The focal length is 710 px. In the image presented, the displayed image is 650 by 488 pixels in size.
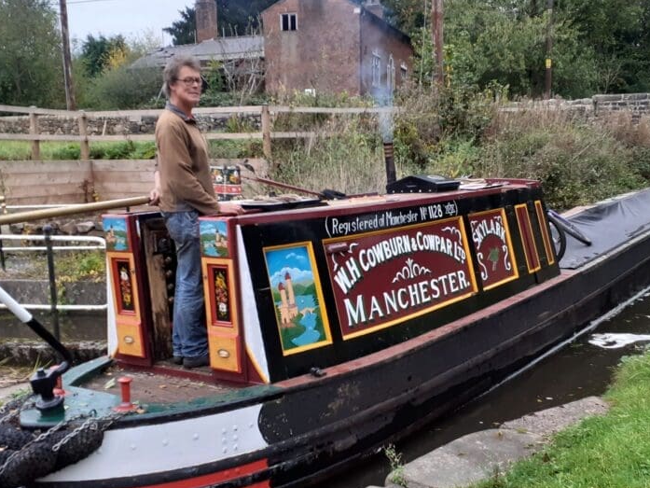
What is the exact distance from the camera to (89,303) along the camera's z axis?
7.51 meters

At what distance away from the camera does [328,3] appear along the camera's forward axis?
2915 centimetres

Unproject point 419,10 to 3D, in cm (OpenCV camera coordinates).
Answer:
(438, -1078, 3291)

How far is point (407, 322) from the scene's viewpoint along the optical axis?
509 cm

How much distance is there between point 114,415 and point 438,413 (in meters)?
2.57

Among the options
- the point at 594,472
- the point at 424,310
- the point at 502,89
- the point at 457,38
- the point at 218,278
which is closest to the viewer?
the point at 594,472

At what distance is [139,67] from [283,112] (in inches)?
864

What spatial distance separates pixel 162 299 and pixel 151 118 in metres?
12.5

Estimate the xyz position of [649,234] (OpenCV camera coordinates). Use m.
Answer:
(4.58, -0.13, 9.76)

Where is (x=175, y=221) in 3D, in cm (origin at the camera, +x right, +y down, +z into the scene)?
(-86, -13, 415)

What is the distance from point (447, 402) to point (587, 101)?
1928 cm

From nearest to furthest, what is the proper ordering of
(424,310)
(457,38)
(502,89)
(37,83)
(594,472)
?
(594,472) → (424,310) → (502,89) → (457,38) → (37,83)

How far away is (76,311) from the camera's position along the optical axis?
23.3 feet

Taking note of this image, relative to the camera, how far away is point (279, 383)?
406cm

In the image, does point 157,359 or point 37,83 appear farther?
point 37,83

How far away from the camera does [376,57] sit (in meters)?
27.9

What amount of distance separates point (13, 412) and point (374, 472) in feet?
7.21

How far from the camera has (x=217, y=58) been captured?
28.2 metres

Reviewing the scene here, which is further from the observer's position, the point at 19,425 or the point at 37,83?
the point at 37,83

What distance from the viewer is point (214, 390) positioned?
163 inches

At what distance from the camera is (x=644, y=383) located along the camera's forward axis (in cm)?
500

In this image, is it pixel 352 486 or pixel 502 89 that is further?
pixel 502 89

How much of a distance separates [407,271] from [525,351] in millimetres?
1977
